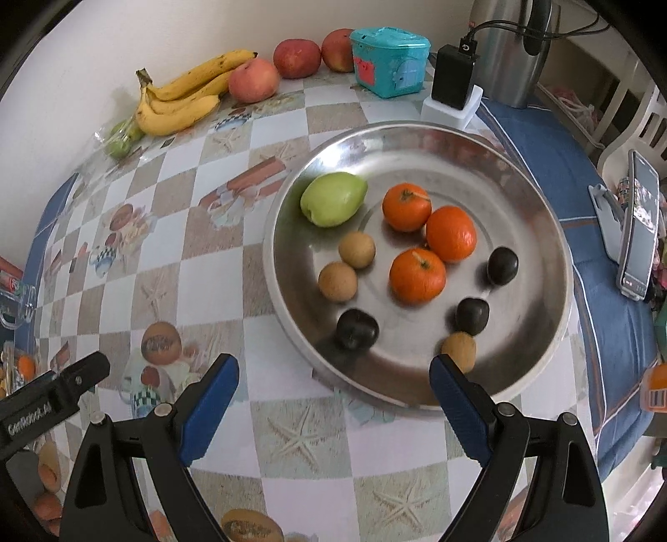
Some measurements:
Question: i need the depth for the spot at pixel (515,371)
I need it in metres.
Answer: 0.127 m

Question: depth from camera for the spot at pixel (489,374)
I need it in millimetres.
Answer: 140 mm

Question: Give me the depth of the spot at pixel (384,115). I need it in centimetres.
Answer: 24.4 cm

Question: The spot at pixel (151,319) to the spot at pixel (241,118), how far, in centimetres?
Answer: 26.9 cm

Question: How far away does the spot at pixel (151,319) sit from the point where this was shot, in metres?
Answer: 0.195 m

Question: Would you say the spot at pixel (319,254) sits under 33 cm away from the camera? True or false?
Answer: true

